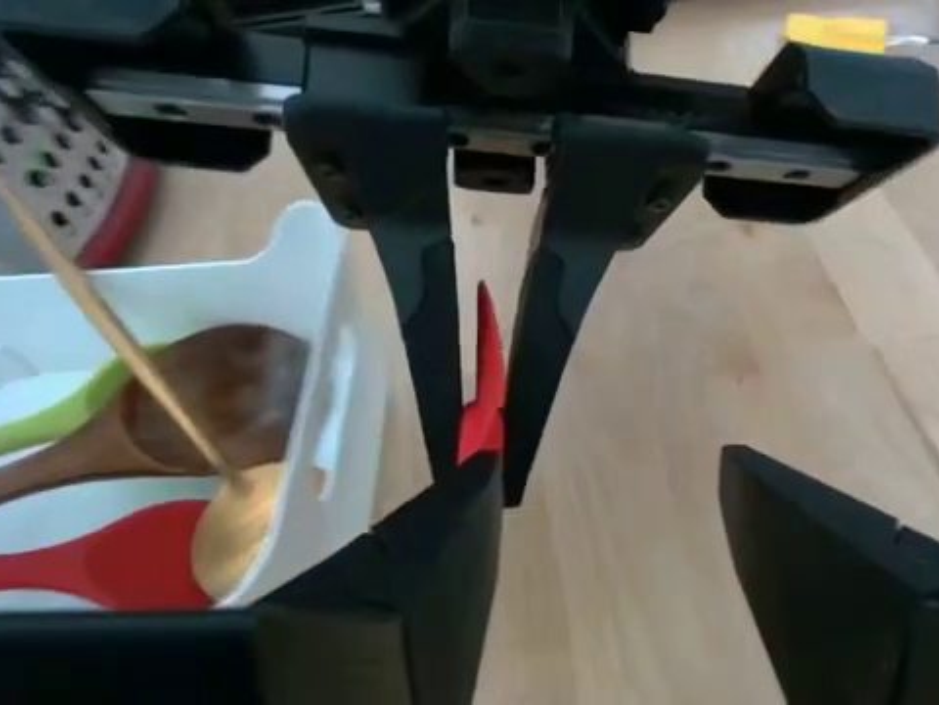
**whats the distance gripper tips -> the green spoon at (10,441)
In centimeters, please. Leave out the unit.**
20.3

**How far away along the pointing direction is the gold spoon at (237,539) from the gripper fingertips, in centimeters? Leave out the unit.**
6.9

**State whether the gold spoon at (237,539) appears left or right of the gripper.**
left

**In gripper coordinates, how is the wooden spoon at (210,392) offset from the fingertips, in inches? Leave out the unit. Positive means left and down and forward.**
5.1, 1.3, 4.3

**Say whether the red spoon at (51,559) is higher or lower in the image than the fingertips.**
Lower

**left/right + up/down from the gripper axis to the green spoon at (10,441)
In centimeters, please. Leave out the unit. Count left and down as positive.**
18.2, 3.8

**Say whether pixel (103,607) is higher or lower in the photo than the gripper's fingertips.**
Lower

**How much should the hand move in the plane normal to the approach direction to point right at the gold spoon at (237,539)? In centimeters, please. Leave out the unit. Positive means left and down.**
10.6, 6.4

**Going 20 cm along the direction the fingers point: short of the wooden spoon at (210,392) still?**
No

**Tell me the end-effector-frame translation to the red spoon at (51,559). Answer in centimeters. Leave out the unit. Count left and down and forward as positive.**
15.1, 5.9, 5.1

